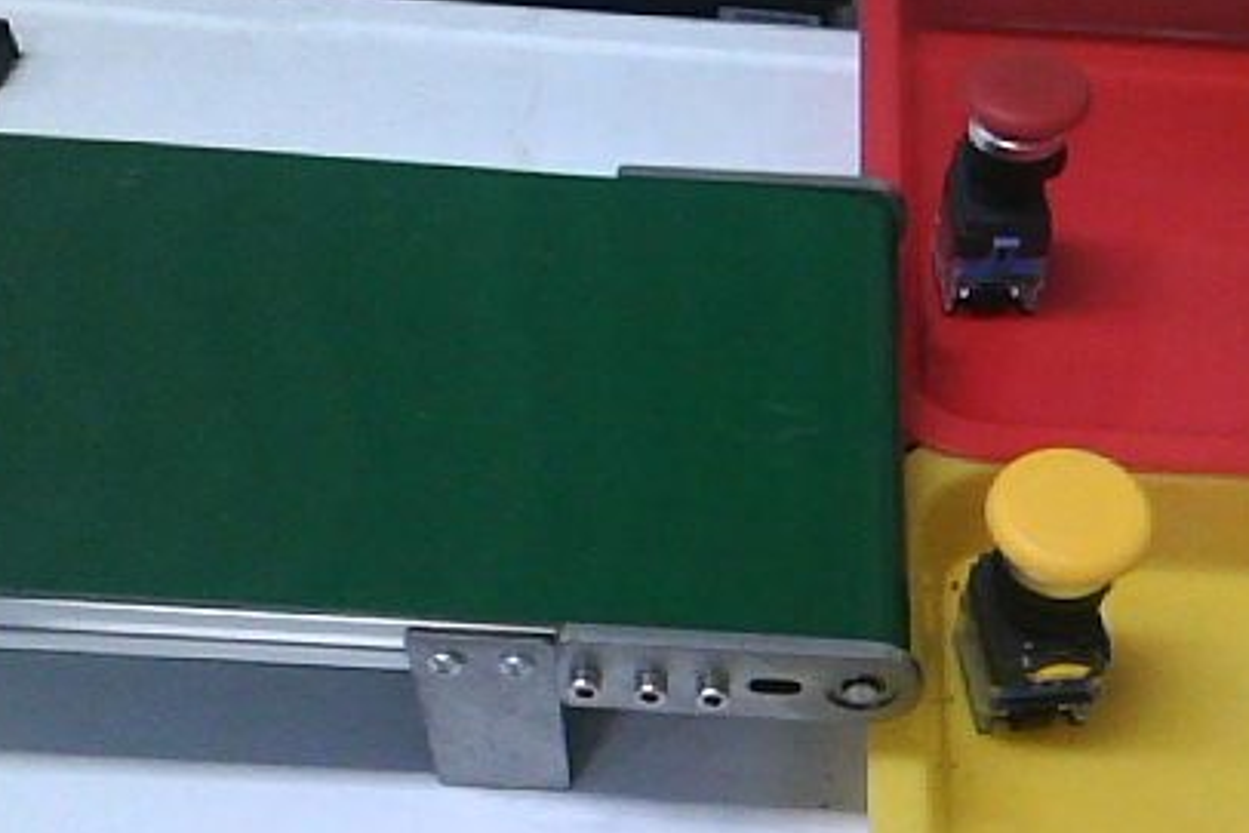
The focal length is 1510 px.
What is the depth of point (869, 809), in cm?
35.5
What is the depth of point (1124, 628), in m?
0.416
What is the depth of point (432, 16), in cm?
56.6
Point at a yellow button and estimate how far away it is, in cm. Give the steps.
Pixel: (1069, 514)
Edge pixels: (1003, 552), (1135, 486)
Size in the image = √((1135 − 1003)² + (552 − 486)²) = 148 px
Actual size ≈ 3.5 cm
Depth = focal length × actual size ÷ size in the image = 1510 × 3.5 ÷ 148 = 35.7 cm
